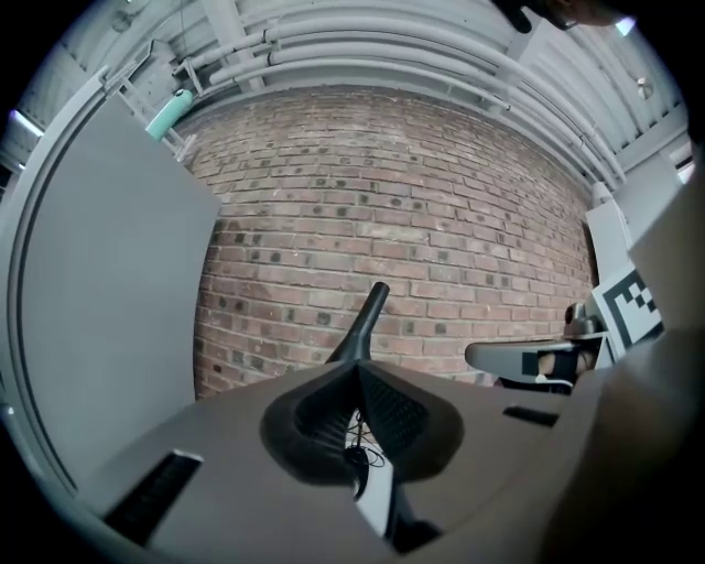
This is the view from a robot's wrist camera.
* **the point at (378,193) minus the lamp @ (364,325) depth:** 19.1 cm
* **the lamp @ (364,325) to the point at (239,255) dist:** 48.5 cm
* **camera depth of the point at (239,255):** 50.9 cm
* **the point at (223,288) depth from viewpoint:** 49.1 cm
* **closest between the point at (365,156) and the point at (435,299):** the point at (435,299)
* **the point at (294,221) camera distance:** 52.7 cm
* **3D distance between the point at (294,221) and the point at (350,250):** 21.8 cm
